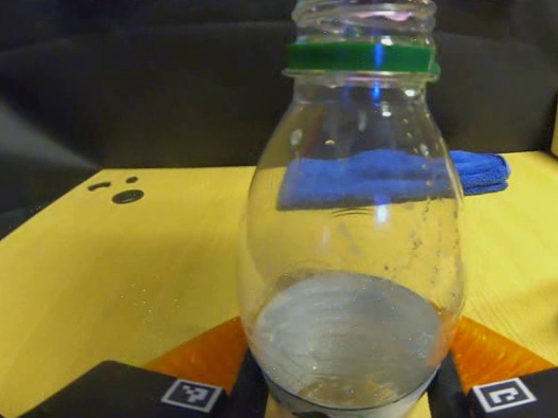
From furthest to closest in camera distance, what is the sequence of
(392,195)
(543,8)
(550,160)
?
(550,160), (543,8), (392,195)

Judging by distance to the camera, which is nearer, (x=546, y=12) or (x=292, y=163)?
(x=292, y=163)

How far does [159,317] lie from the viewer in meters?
0.278

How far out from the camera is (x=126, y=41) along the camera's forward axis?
0.438 metres

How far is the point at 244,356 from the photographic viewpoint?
0.097 metres

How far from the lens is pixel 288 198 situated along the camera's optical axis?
0.071 meters

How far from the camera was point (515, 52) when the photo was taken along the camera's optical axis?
1.367ft

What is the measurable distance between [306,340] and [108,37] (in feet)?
1.840

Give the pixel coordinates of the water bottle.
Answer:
[351,211]

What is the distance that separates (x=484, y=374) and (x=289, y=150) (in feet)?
0.279

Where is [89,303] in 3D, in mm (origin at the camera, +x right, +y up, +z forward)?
(-192, -113, 290)

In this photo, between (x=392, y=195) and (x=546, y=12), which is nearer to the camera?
(x=392, y=195)

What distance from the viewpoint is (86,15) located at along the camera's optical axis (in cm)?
40.1

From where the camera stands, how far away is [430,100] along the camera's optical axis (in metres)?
0.491

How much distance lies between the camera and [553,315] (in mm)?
206

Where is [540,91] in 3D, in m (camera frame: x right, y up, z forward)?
(0.479, 0.233, 0.462)

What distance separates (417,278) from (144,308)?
0.285 meters

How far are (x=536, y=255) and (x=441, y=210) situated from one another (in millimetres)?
324
